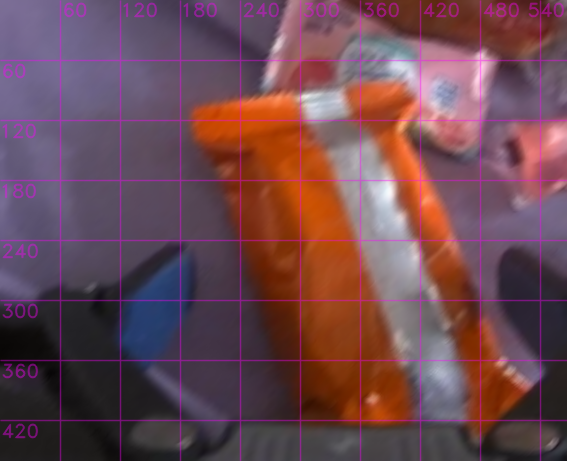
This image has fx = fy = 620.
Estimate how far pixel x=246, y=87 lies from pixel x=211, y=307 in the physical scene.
7.7 centimetres
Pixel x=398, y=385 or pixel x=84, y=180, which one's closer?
pixel x=398, y=385
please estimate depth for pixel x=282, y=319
15.3 centimetres
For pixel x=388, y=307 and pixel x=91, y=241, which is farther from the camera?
pixel x=91, y=241
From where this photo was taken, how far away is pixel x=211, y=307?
18.0 centimetres
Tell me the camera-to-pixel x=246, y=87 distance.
20.8 centimetres
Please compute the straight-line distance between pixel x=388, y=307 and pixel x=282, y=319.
2.7 centimetres
